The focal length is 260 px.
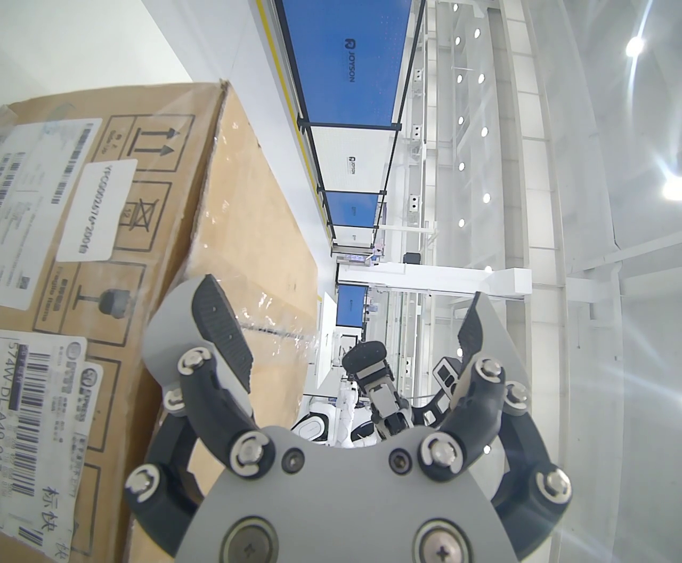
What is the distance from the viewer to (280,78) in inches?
85.08

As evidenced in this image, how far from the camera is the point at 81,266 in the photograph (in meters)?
0.101

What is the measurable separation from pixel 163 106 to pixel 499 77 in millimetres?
7392

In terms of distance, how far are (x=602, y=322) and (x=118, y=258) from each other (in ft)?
17.405

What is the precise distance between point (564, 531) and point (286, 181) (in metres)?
6.834

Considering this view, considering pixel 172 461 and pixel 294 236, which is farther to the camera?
pixel 294 236

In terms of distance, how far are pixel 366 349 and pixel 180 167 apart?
289mm

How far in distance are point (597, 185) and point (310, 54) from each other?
449.5cm

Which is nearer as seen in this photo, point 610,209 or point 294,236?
point 294,236

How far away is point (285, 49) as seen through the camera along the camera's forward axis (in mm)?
2096

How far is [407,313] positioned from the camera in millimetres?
7003

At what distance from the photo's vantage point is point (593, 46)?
3310 mm

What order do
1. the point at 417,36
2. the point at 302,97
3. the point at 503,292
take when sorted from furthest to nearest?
the point at 503,292, the point at 302,97, the point at 417,36

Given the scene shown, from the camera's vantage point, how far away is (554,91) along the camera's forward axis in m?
4.245

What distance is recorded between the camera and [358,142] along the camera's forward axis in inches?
119.22

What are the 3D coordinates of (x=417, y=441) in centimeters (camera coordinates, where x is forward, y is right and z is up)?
(6.0, 1.6, -3.8)

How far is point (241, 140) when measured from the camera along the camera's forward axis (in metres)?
0.142

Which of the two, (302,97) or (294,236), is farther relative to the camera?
(302,97)

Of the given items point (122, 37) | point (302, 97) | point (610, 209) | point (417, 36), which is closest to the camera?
point (122, 37)

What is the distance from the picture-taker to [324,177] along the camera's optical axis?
12.257ft

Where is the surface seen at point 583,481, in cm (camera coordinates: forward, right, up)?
(350.7, 363.6, -310.6)

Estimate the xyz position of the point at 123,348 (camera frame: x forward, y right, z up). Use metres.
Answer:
(0.093, -0.086, -0.025)

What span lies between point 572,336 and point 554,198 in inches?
97.27
